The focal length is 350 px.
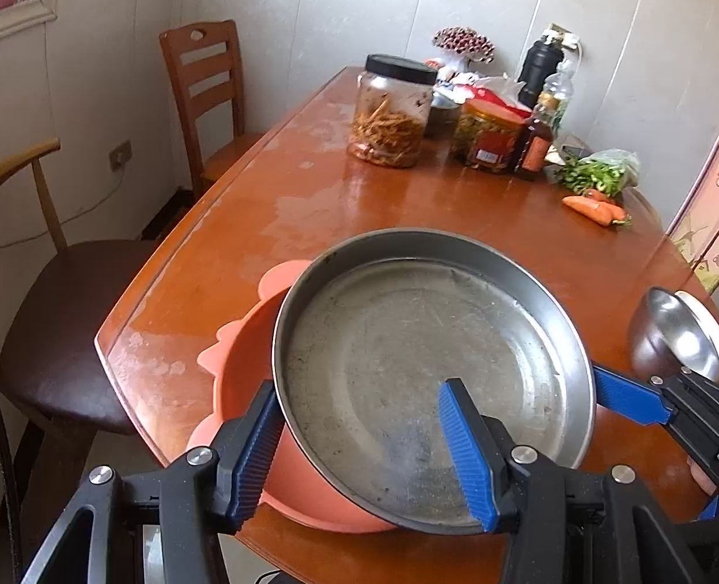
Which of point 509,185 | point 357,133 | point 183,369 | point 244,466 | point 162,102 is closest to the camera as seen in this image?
point 244,466

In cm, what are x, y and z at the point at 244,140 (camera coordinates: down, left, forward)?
(-57.2, 43.6, 119.4)

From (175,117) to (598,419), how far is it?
61.15 inches

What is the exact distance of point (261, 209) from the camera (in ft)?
1.081

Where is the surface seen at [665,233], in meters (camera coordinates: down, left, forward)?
(-0.141, -0.716, 0.586)

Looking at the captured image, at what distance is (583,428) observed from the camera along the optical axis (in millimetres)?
119

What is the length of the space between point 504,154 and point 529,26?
2.932 feet

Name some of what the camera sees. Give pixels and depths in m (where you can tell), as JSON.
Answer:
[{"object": "orange wooden table", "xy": [311, 194], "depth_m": 0.363}, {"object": "small steel bowl", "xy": [672, 335]}, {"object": "pink plastic bowl", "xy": [241, 370], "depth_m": 0.175}, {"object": "round steel plate", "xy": [426, 360], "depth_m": 0.156}]

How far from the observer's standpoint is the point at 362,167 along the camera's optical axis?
17.02 inches

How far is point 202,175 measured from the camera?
985mm

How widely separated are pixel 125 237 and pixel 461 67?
1306mm

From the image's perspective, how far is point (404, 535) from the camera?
15.1 cm

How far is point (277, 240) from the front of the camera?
299mm

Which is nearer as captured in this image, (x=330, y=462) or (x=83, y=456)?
(x=330, y=462)

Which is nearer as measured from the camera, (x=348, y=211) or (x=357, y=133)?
(x=348, y=211)

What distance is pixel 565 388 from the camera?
14.1 cm

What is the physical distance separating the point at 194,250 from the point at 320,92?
575mm

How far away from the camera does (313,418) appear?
126 millimetres
